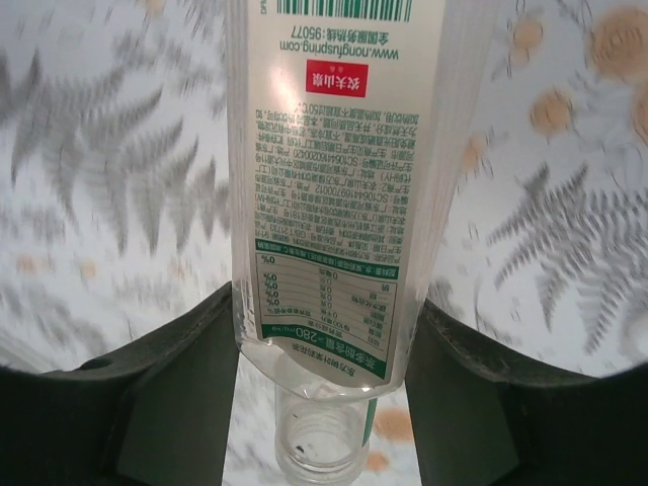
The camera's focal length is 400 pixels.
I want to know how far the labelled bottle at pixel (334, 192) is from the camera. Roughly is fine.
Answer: 4in
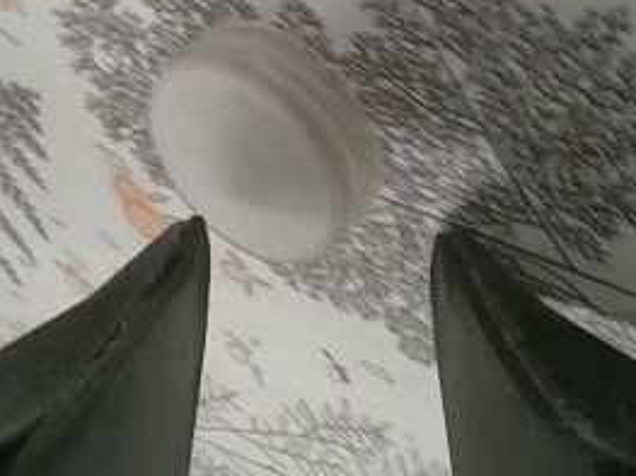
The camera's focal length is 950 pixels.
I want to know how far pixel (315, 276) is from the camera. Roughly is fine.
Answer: 7in
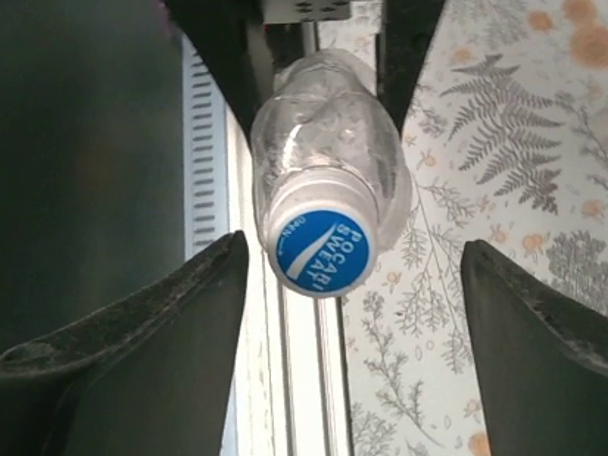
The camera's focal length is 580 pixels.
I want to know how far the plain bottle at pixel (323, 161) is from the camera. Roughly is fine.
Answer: 7in
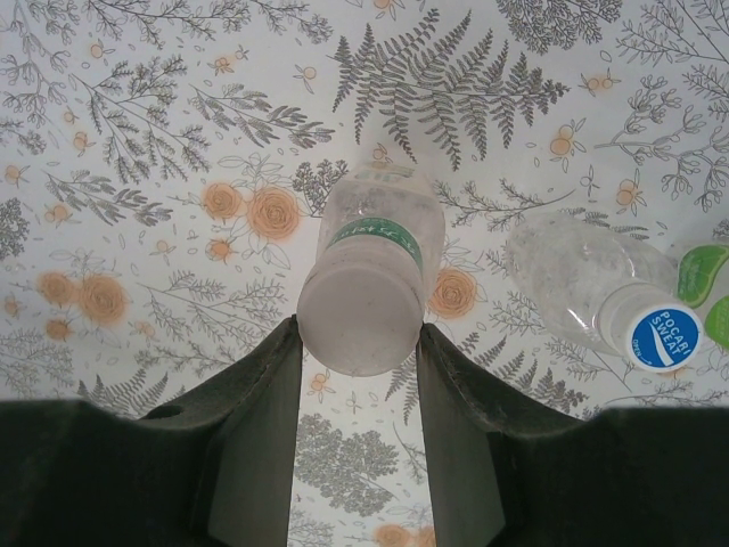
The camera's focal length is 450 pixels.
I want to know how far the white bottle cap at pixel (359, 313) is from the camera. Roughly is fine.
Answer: 5in
